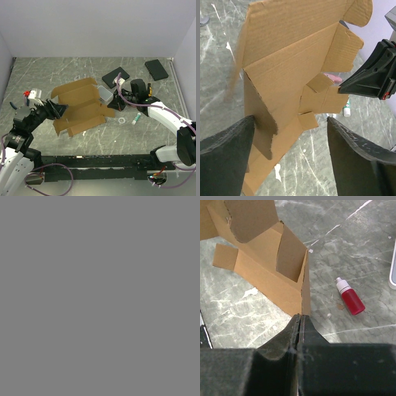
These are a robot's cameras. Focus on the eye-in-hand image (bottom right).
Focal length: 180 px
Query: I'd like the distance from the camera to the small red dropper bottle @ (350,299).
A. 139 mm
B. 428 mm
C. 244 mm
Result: C
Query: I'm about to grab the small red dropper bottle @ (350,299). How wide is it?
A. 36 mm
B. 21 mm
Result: B
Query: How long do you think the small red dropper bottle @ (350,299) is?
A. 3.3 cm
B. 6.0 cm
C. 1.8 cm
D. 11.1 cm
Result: B
